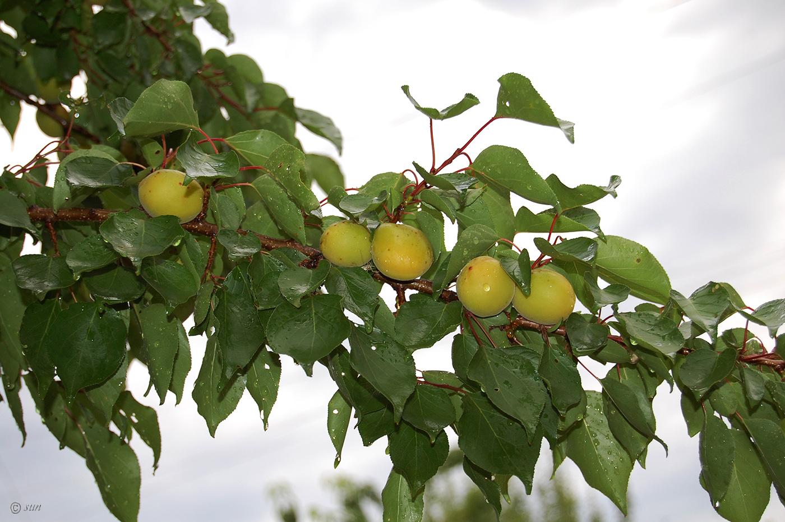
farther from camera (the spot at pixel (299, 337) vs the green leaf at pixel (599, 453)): The green leaf at pixel (599, 453).
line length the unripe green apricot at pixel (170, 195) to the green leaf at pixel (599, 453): 30 centimetres.
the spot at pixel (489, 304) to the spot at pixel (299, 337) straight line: 11 centimetres.
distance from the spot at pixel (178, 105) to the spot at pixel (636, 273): 28 centimetres.
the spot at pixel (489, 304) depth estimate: 41 centimetres.
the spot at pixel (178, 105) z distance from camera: 40 centimetres.
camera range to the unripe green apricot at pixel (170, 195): 42 centimetres.
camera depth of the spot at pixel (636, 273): 43 centimetres.
